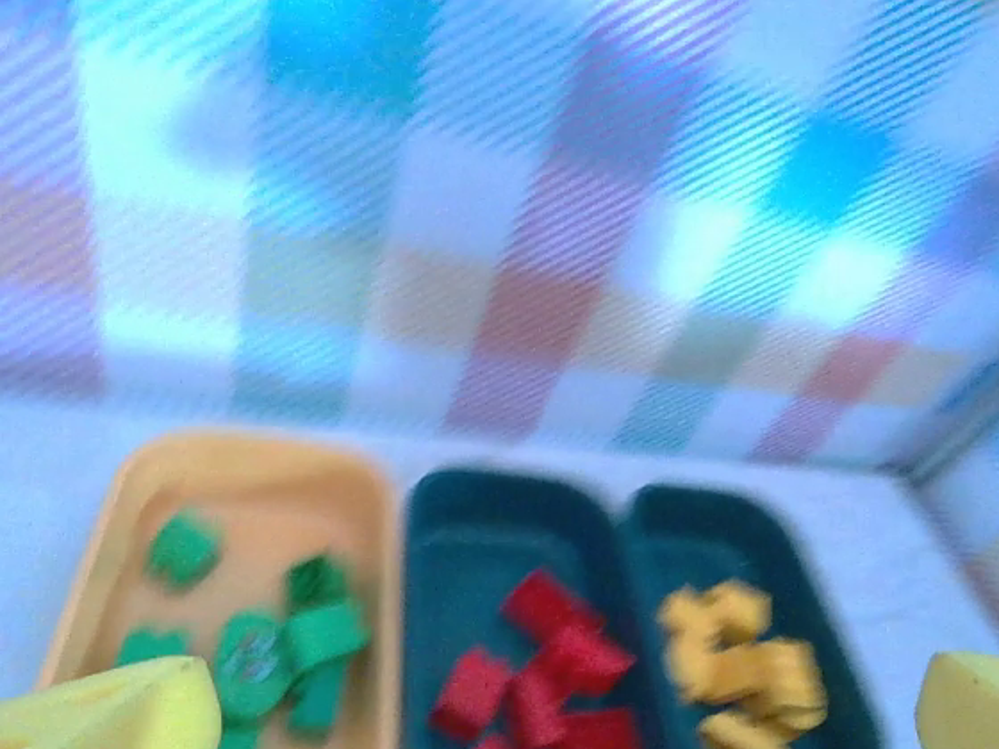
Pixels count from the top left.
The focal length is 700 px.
### Please estimate how far the orange-yellow container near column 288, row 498 lies ahead of the gripper tips along its pointing axis.
0.353 metres along the approach axis.

### Looking at this frame, should the TCP go left to align with the orange-yellow container? Return a boolean.
true

### Is the green lego near column 188, row 543 on the gripper's right or left side?
Pretty sure it's left.

### please estimate depth for the green lego near column 188, row 543
Depth: 0.426 metres.

